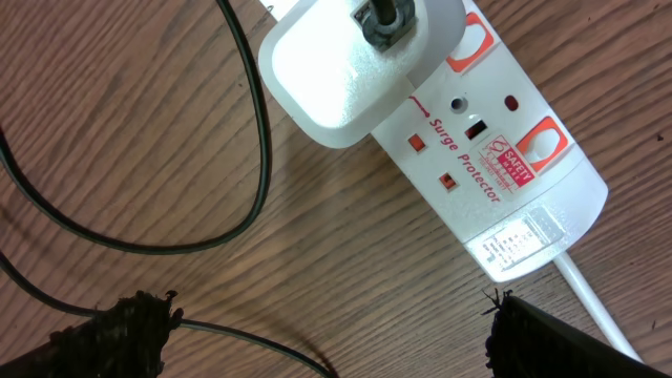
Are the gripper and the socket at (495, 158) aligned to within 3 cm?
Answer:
nope
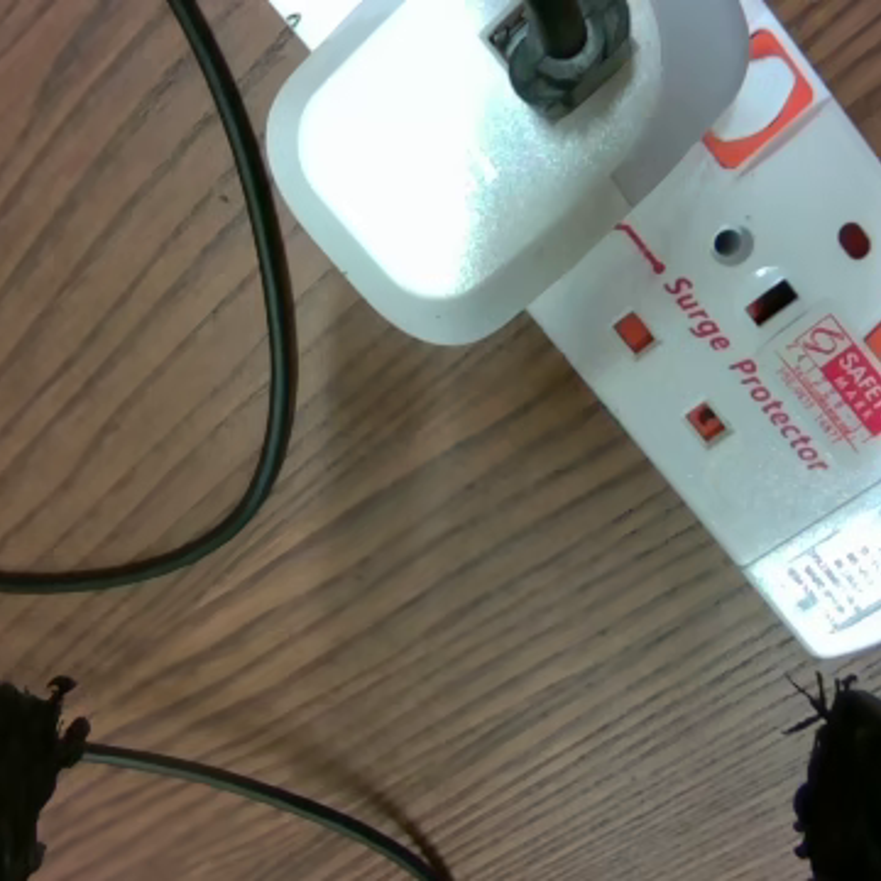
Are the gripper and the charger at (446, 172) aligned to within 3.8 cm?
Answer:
nope
